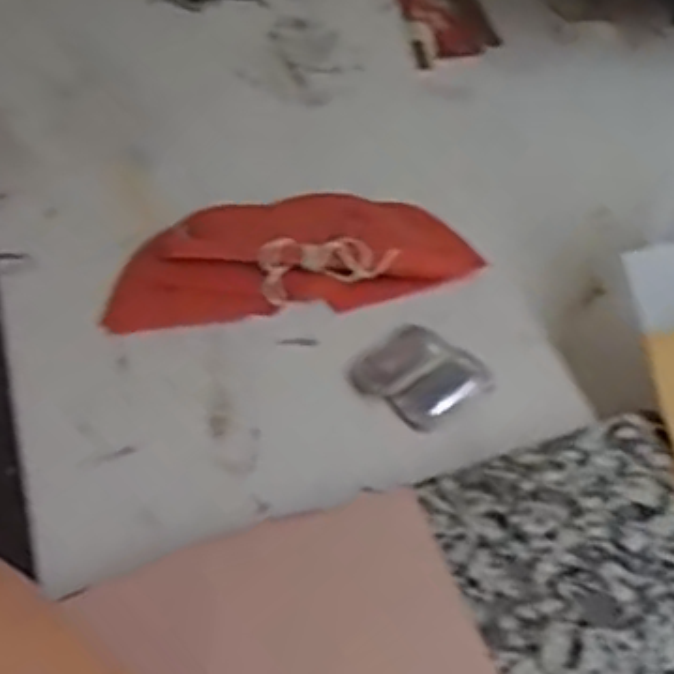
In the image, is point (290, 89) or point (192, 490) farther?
point (290, 89)

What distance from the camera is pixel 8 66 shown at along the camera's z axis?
0.691 meters

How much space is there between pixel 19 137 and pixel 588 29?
0.383m

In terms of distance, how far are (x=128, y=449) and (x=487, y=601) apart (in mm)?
186

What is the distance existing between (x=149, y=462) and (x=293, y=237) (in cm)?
14.7

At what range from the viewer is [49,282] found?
588 millimetres

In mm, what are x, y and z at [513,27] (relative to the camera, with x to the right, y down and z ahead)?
(120, -210, 716)

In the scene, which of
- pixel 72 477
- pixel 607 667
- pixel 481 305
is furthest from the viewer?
pixel 481 305

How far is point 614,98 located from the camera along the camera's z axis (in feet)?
2.211

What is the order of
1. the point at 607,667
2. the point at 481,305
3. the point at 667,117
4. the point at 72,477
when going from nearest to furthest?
the point at 607,667 < the point at 72,477 < the point at 481,305 < the point at 667,117

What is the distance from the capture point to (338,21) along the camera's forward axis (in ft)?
2.369

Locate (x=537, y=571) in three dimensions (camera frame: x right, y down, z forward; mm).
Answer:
(83, 97, 454)

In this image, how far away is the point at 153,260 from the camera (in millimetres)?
588

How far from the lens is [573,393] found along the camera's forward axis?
0.546 m

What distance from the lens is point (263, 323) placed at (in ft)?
1.853

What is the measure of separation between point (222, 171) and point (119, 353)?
13.7cm

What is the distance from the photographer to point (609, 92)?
26.73 inches

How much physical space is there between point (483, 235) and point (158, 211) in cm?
18.8

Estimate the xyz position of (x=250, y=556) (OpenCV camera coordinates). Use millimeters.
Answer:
(-37, 93, 458)

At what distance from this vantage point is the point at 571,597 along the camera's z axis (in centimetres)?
44.6

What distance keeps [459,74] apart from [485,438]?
0.279m

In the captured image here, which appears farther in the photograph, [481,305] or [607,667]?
[481,305]

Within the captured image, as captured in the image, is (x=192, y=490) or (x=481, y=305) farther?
(x=481, y=305)
